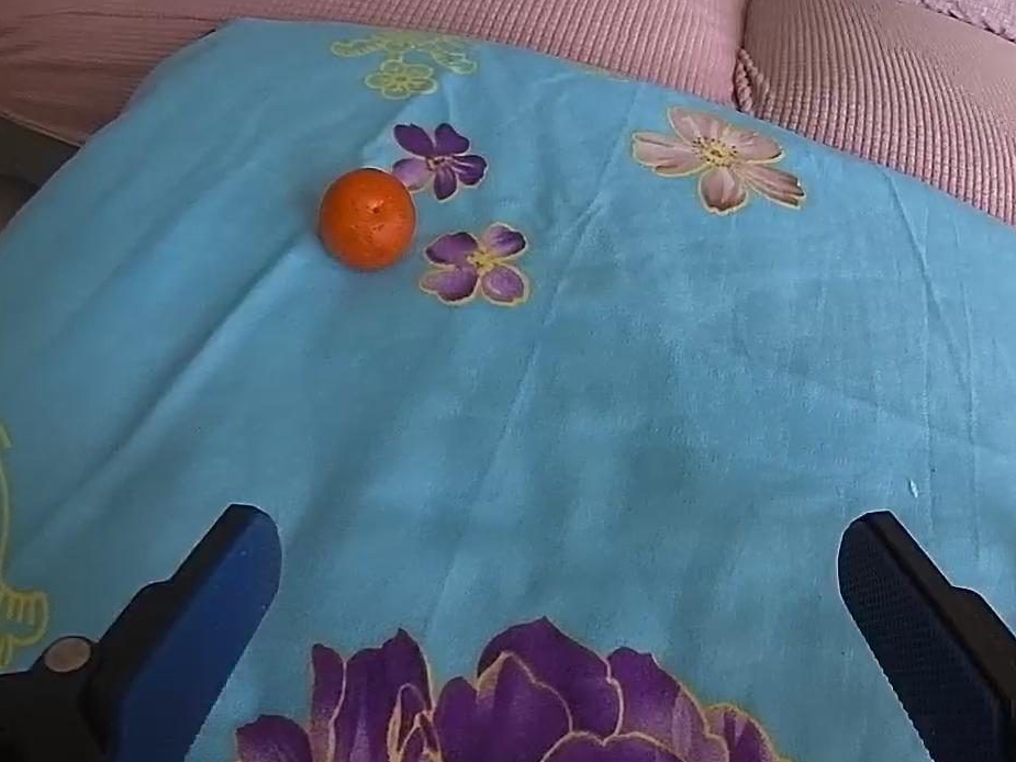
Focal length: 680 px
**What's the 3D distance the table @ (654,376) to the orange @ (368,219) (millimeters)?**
Approximately 114 millimeters.

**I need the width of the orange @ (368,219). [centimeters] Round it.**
Approximately 4 centimeters.

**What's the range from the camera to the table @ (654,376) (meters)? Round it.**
Approximately 0.23 meters.

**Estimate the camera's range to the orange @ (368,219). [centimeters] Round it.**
Approximately 23 centimeters.

